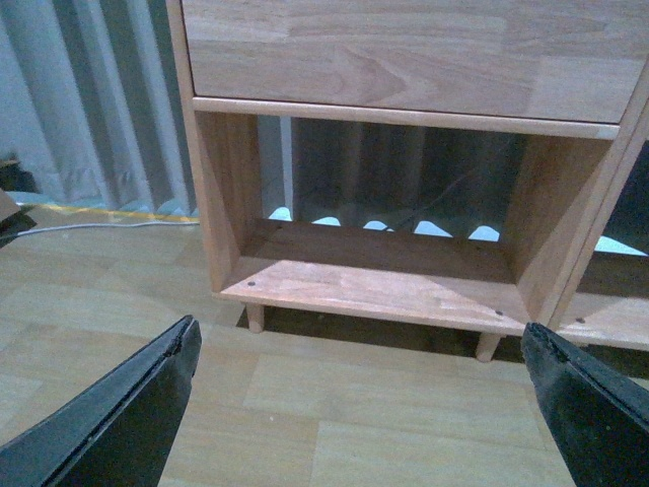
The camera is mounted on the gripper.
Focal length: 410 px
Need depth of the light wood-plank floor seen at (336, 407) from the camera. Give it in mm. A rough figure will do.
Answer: 697 millimeters
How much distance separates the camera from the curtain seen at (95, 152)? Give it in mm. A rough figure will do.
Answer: 1029 millimeters
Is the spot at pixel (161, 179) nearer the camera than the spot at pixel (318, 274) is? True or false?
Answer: False
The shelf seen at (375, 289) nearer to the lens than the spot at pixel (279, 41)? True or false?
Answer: False
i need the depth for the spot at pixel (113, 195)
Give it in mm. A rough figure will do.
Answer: 1124 millimeters
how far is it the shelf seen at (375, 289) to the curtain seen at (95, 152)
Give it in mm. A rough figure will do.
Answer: 801 millimeters
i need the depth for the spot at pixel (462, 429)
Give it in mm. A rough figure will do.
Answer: 667 millimeters
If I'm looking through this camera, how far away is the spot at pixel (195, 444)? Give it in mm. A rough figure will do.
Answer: 628 millimeters
